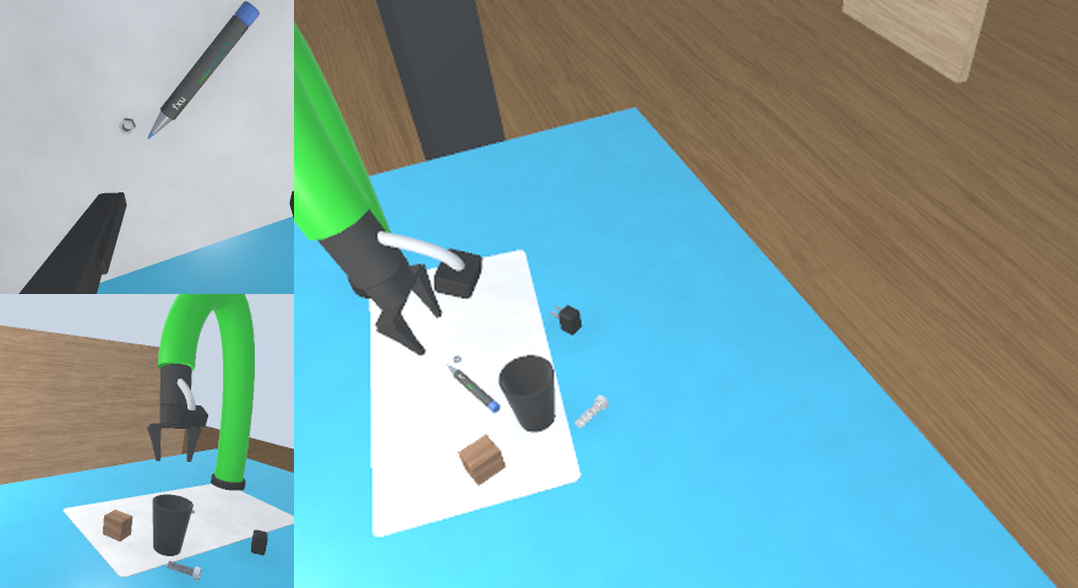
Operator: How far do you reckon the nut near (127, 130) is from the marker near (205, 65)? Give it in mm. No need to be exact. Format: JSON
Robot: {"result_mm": 73}
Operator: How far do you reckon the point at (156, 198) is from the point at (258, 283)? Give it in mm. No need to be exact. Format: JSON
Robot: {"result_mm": 116}
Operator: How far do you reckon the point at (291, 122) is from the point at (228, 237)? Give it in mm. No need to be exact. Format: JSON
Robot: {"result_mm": 106}
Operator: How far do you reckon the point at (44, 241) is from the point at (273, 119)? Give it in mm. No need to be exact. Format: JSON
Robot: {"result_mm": 203}
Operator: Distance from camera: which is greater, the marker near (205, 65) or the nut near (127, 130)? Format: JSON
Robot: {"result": "nut"}
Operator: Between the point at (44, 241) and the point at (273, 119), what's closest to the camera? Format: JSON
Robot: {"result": "point at (273, 119)"}
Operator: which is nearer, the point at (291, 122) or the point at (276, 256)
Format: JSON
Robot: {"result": "point at (291, 122)"}
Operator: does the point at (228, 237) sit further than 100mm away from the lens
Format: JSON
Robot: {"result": true}
